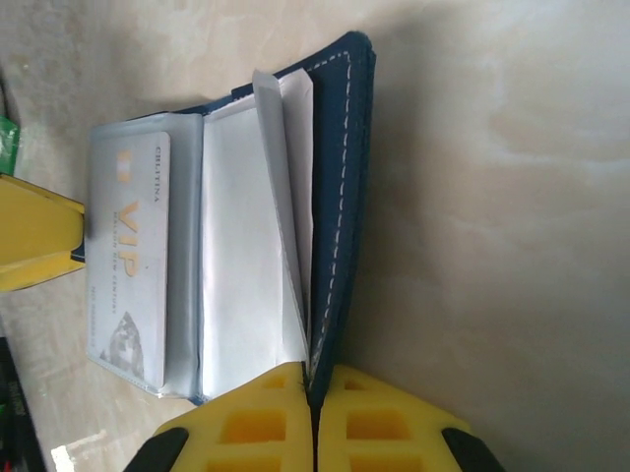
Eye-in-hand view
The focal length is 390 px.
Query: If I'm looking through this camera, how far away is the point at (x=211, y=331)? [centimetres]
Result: 11.9 cm
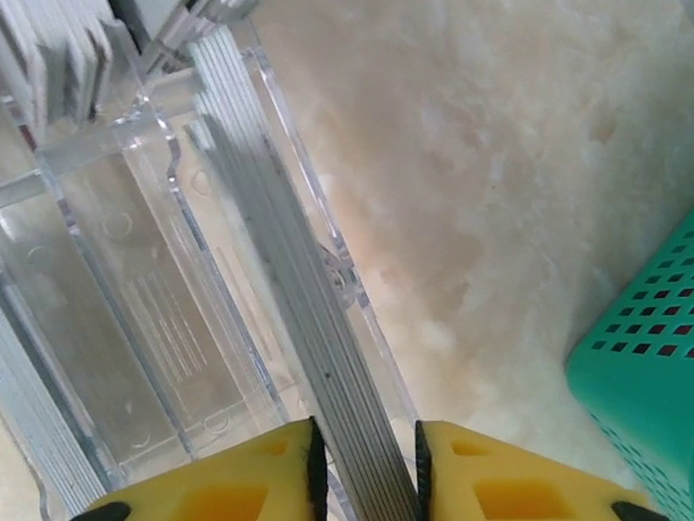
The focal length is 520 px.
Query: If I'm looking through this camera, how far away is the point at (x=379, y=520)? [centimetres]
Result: 8.0 cm
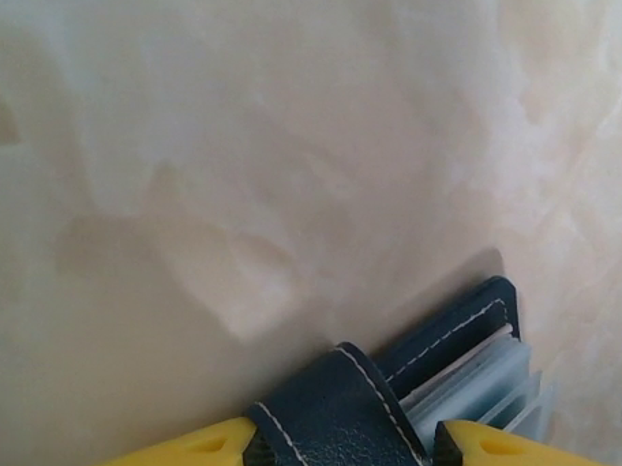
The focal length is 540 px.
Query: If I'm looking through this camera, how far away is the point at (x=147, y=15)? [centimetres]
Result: 6.6 cm
